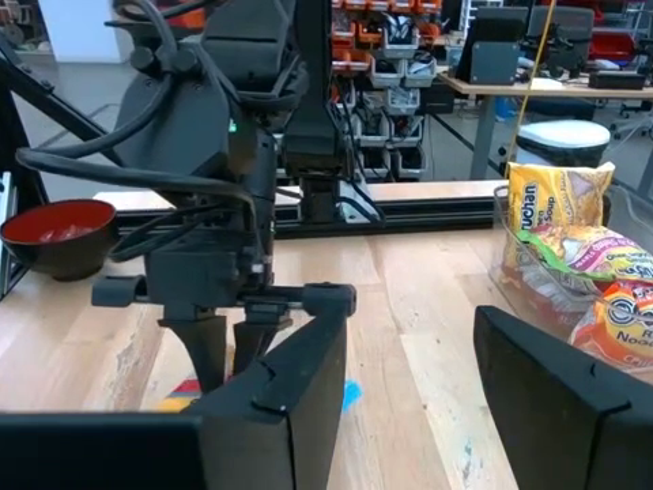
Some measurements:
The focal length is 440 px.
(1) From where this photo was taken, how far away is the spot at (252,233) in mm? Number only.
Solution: 270
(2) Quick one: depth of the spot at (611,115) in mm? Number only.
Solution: 4164
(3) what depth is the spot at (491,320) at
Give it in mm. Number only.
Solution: 90
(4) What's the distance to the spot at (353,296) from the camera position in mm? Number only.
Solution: 289
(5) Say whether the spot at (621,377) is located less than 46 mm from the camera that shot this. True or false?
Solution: false
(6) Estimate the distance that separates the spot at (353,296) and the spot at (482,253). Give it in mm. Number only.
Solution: 343
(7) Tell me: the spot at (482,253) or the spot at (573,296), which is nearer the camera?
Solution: spot at (573,296)
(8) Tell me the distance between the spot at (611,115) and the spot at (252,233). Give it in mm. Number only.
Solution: 5044
